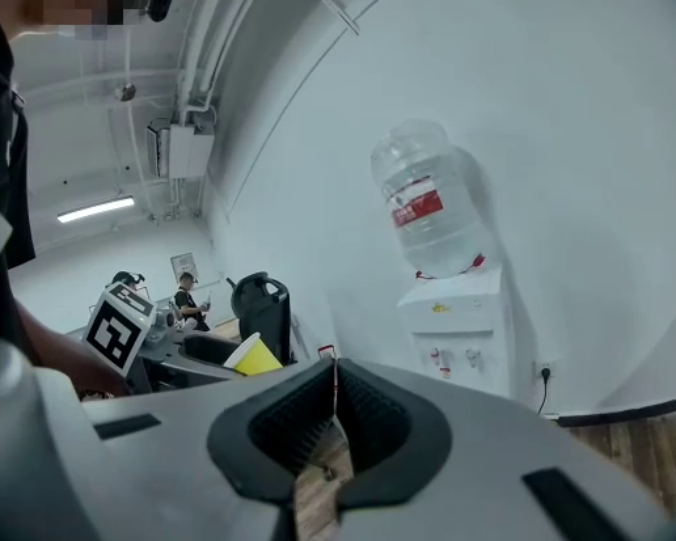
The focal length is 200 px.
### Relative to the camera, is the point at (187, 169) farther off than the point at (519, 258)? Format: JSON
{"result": true}

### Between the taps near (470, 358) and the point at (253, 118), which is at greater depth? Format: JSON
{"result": "point at (253, 118)"}

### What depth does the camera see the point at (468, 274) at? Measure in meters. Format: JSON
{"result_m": 0.488}

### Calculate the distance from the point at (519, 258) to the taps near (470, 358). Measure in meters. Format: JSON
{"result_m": 0.352}

